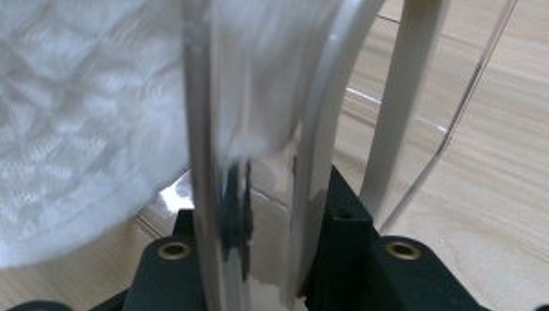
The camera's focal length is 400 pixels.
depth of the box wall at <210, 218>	5.6 centimeters
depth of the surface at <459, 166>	17.6 centimeters
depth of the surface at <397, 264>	6.8 centimeters
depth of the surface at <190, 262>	6.9 centimeters
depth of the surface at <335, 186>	8.3 centimeters
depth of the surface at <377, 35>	25.0 centimeters
